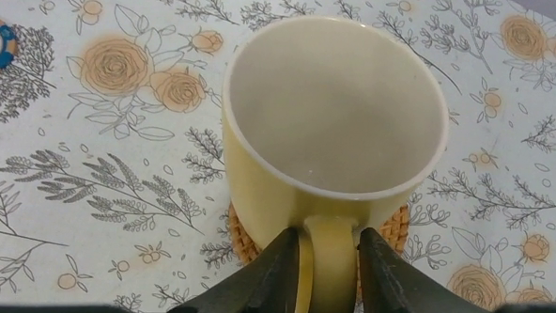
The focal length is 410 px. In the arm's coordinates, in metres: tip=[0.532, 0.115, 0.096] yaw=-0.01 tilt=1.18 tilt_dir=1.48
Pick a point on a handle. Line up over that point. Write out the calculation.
Handle: pixel (328, 252)
Going straight down, the gripper lands at: (328, 236)
Offset right in the picture ≈ -0.004 m
Offset up in the picture ≈ -0.009 m
Picture right, in the arm's axes = (cos(yaw), sin(yaw)) = (cos(-0.01), sin(-0.01)) = (1.000, -0.010)
Picture up, in the arm's axes = (-sin(yaw), cos(yaw)) = (0.010, 1.000)
Move = offset right × picture right + offset up × picture up = -0.004 × (1.000, -0.010) + (-0.009) × (0.010, 1.000) = (-0.004, -0.009) m
Goal = tip + move = (0.532, 0.115) + (-0.004, -0.009) = (0.528, 0.106) m
Length of the move = √((-0.004)² + (-0.009)²) = 0.010 m
Lined up before moving (within 0.02 m)? 0.010 < 0.02, so yes
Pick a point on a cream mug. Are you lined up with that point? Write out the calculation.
Cream mug: pixel (336, 112)
Going straight down, the gripper lands at: (328, 236)
Offset right in the picture ≈ 0.007 m
Offset up in the picture ≈ 0.062 m
Picture right, in the arm's axes = (cos(yaw), sin(yaw)) = (cos(-0.01), sin(-0.01)) = (1.000, -0.010)
Picture up, in the arm's axes = (-sin(yaw), cos(yaw)) = (0.010, 1.000)
Move = offset right × picture right + offset up × picture up = 0.007 × (1.000, -0.010) + 0.062 × (0.010, 1.000) = (0.008, 0.062) m
Goal = tip + move = (0.532, 0.115) + (0.008, 0.062) = (0.540, 0.177) m
Length of the move = √(0.008² + 0.062²) = 0.063 m
Lined up (within 0.02 m)? 0.063 ≥ 0.02, so no
